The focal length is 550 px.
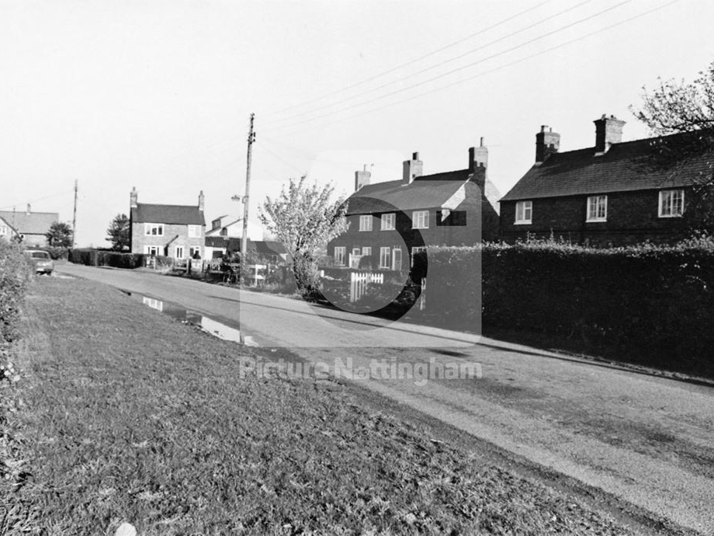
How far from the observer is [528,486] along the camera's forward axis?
4.68 m

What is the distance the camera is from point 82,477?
13.5 ft

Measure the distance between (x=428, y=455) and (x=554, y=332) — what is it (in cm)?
1152

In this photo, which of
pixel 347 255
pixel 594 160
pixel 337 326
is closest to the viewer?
pixel 337 326

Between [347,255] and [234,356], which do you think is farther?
[347,255]

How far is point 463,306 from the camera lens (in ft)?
60.3

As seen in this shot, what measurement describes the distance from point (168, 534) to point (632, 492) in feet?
12.6

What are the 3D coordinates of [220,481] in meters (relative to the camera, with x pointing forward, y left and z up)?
(4.26, 1.05, -1.65)

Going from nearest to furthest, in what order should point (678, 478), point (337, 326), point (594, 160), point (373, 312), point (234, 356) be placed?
point (678, 478), point (234, 356), point (337, 326), point (373, 312), point (594, 160)

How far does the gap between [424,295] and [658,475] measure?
570 inches

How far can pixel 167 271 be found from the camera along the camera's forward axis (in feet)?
162

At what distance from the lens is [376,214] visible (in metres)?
51.1

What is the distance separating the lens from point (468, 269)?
18.2m

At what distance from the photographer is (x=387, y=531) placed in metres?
3.67

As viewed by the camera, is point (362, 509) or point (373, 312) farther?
point (373, 312)

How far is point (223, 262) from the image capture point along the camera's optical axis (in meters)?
37.3

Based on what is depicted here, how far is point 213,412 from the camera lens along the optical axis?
239 inches

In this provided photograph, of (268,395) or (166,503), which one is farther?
(268,395)

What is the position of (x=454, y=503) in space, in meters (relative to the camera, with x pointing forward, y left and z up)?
(4.15, -0.74, -1.78)

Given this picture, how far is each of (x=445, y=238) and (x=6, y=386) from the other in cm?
4018

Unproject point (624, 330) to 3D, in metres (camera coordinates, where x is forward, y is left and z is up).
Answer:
(13.81, -6.75, -1.58)

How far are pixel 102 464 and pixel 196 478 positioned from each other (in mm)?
789

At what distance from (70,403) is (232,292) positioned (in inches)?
836
